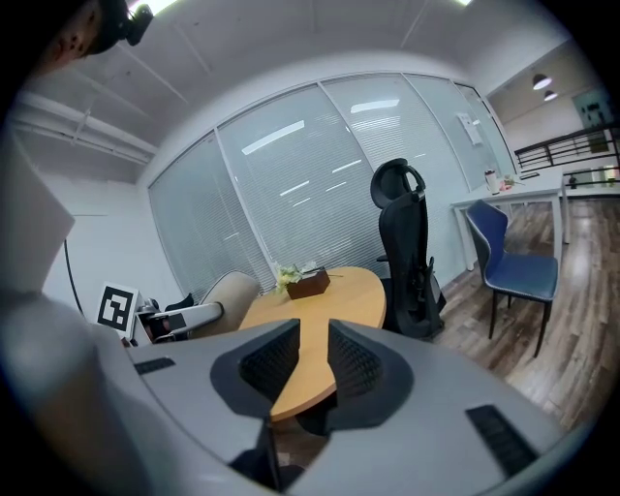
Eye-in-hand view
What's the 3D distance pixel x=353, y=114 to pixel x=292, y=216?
110.2 cm.

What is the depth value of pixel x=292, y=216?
113.6 cm.

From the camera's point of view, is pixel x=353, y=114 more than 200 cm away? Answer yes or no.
No.

